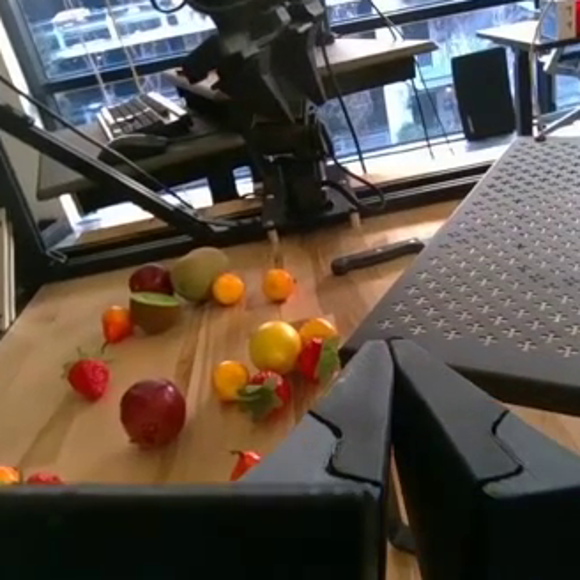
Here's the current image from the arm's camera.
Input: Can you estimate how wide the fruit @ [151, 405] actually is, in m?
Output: approx. 0.04 meters
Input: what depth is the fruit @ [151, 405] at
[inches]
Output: approx. 16 inches
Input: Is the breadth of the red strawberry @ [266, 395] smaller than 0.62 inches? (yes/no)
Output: no
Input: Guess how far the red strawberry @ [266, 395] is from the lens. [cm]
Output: approx. 42 centimeters
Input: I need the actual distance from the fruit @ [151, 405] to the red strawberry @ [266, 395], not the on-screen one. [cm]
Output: approx. 8 centimeters
